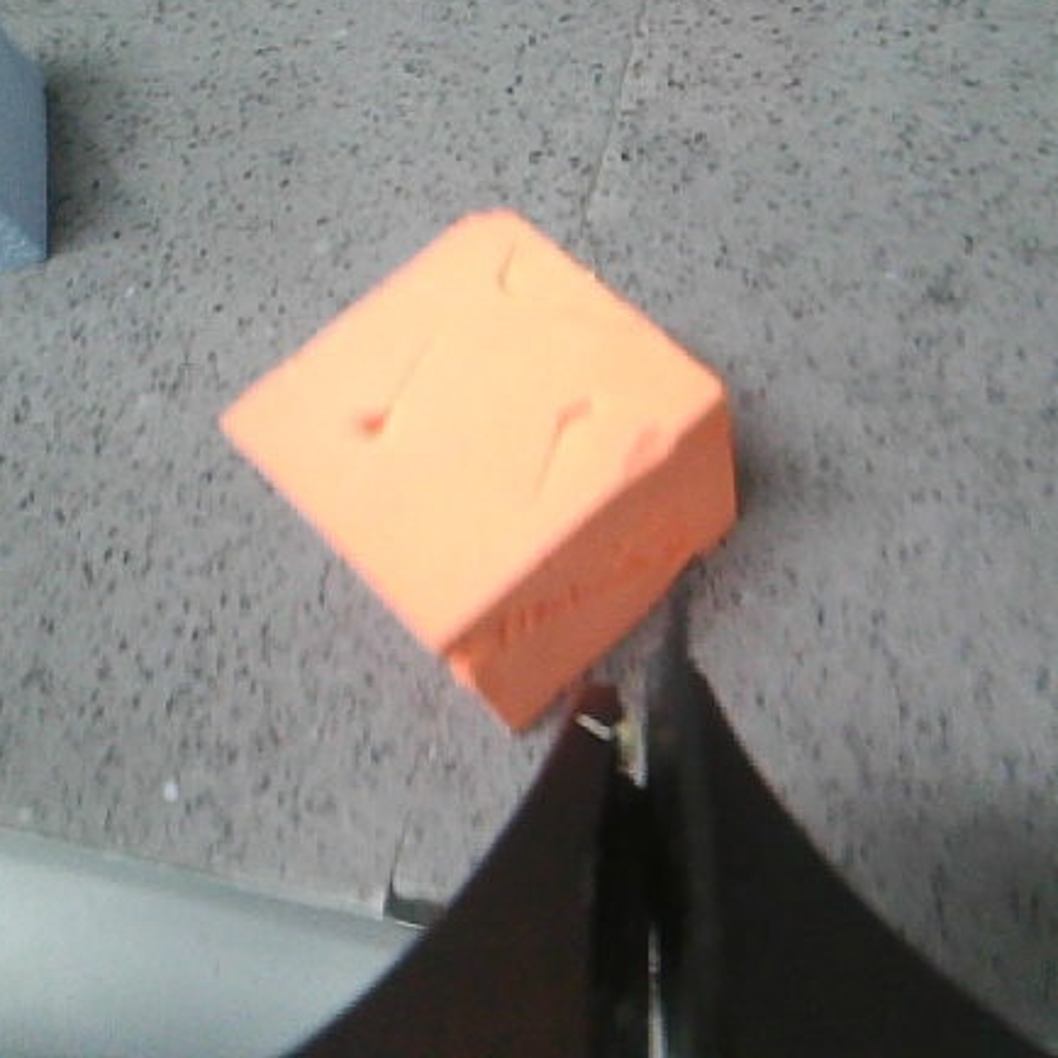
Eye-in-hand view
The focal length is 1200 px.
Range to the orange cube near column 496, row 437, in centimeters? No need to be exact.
~19 centimeters.
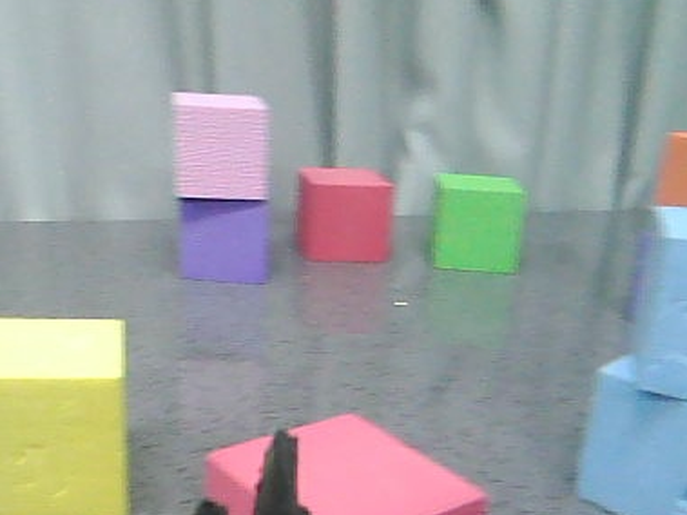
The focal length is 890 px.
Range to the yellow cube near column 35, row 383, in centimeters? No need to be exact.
~31 centimeters.
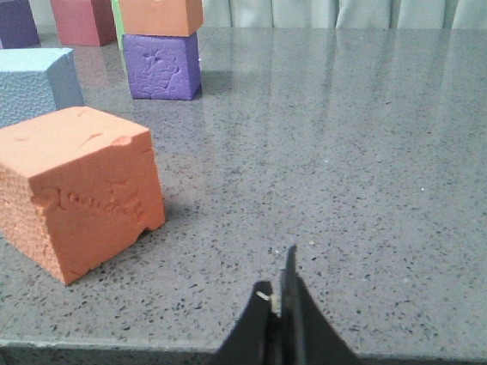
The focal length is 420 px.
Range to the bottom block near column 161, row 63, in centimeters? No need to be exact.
~40 centimeters.
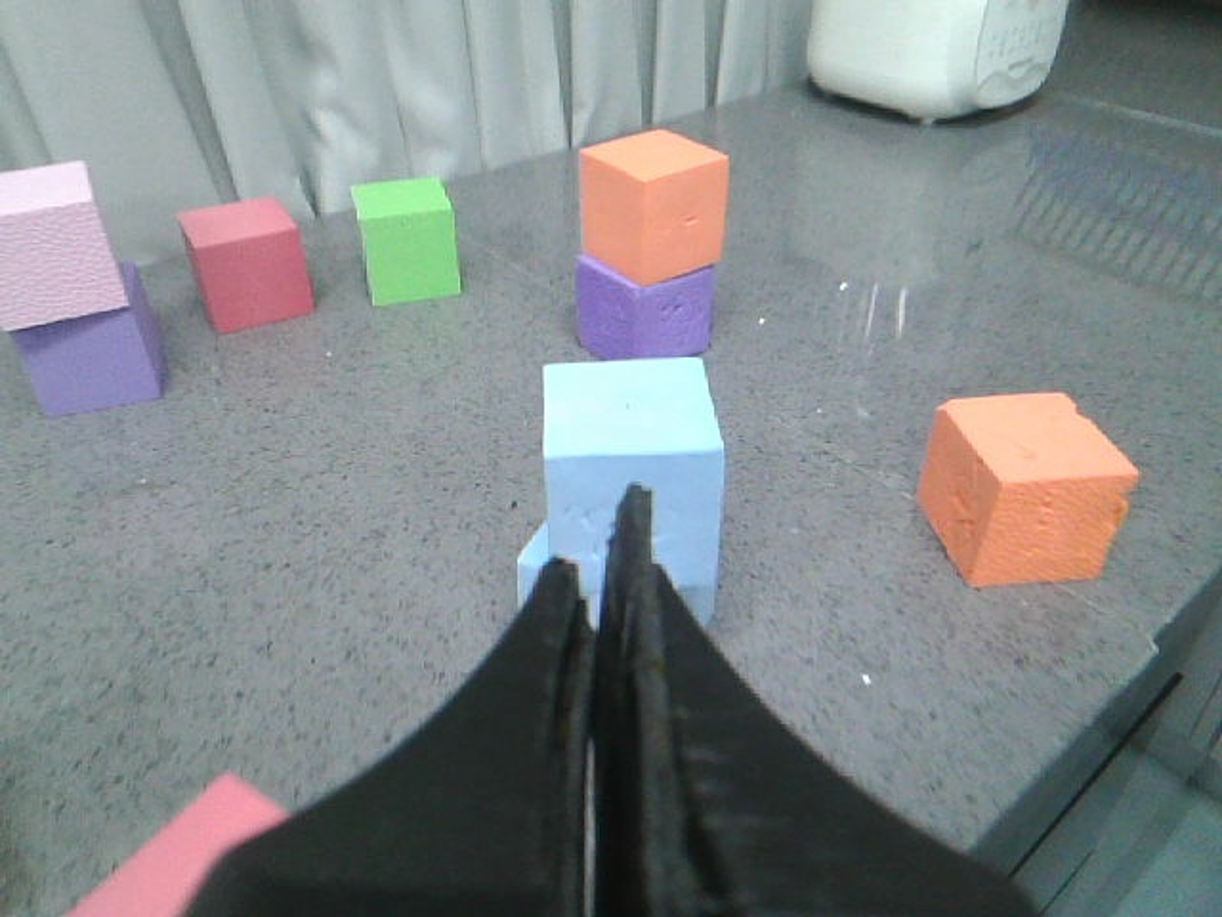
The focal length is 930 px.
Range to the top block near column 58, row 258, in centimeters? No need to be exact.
~47 centimeters.
